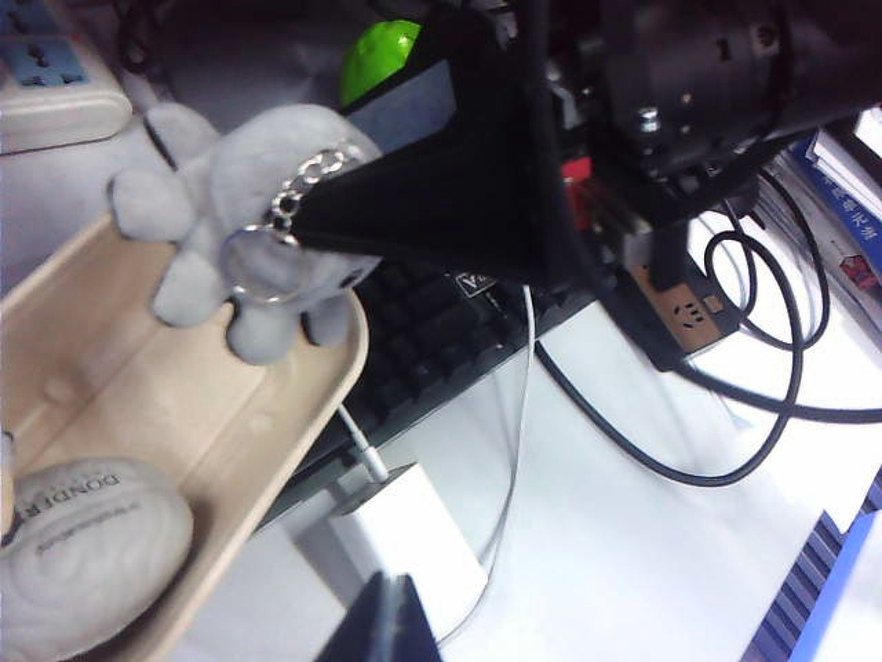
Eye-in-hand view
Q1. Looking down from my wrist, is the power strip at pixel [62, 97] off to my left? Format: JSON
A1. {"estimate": true}

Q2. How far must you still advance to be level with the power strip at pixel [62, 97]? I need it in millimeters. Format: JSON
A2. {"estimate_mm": 283}

